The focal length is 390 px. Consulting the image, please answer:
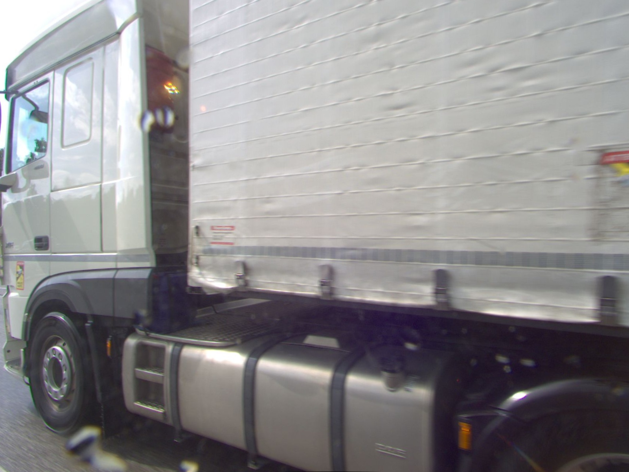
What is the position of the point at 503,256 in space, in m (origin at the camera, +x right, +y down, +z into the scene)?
(0.61, 0.06, 1.23)

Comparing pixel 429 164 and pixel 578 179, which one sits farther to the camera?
pixel 429 164

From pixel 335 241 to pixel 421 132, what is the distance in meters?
0.56

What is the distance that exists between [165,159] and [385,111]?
1.54 m

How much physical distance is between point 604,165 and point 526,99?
318 mm

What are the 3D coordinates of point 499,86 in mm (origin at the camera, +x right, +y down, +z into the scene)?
(645, -500, 1331)

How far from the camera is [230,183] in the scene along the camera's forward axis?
7.12 ft

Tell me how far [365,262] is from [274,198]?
610mm

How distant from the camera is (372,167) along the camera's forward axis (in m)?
1.57

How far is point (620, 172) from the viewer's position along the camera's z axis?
3.81ft

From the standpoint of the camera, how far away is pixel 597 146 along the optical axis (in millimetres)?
1195

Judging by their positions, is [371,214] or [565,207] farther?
[371,214]

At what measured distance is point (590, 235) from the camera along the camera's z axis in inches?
46.6

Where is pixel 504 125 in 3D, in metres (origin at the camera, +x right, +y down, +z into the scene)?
(0.63, -0.35, 1.27)

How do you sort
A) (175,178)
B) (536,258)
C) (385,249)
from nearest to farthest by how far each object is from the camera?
(536,258), (385,249), (175,178)

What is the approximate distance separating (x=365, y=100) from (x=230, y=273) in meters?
1.13

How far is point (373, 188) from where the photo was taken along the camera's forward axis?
63.2 inches

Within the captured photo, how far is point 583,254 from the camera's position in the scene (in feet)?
4.04

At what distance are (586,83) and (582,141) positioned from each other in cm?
18

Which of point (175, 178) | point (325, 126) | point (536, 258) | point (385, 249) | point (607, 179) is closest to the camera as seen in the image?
point (607, 179)

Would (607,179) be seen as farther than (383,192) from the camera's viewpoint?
No

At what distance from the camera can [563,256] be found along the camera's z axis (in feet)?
4.20

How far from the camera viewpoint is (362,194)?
158cm
